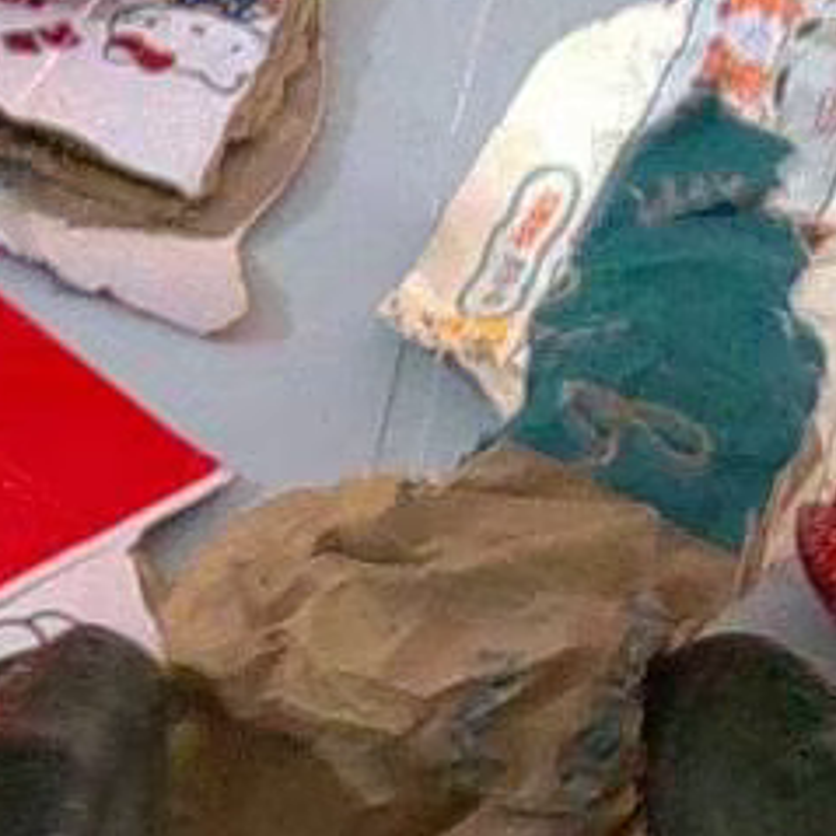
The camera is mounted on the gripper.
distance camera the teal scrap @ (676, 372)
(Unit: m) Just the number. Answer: 0.111
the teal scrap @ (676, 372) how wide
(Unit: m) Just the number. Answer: 0.022
